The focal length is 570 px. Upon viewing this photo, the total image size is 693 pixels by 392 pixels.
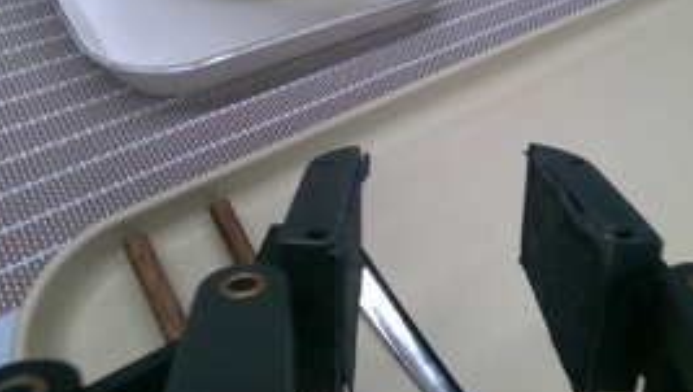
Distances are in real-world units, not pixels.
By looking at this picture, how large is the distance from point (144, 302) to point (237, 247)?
2.7 cm

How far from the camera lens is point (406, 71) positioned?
0.217 metres

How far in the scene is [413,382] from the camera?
0.477 feet

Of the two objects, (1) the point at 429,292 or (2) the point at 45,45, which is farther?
(2) the point at 45,45

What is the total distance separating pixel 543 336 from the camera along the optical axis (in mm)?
155

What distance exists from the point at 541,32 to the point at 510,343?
0.416ft

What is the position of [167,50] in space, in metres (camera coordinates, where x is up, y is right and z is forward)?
(0.054, -0.066, 0.211)

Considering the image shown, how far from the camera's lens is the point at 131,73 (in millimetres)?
184

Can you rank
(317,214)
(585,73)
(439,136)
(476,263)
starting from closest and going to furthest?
(317,214)
(476,263)
(439,136)
(585,73)

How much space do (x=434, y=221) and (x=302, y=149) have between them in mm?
47

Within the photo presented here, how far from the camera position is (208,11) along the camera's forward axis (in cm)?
22.5

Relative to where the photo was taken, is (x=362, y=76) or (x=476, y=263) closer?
(x=476, y=263)

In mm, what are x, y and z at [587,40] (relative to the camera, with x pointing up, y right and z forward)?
(67, 105, 232)

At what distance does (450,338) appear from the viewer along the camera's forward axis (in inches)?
6.01

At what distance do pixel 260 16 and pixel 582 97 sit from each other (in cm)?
13.2

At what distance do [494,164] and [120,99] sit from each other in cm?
13.0

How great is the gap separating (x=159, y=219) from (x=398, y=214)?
0.226ft

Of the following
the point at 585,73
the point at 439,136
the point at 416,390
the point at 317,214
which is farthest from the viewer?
the point at 585,73

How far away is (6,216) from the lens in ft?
0.550

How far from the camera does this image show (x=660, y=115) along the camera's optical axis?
0.211 metres

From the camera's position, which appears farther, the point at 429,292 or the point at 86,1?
the point at 86,1

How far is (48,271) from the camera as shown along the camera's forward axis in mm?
143

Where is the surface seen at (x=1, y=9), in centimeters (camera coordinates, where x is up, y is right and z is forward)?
(7.2, -13.1, 22.0)
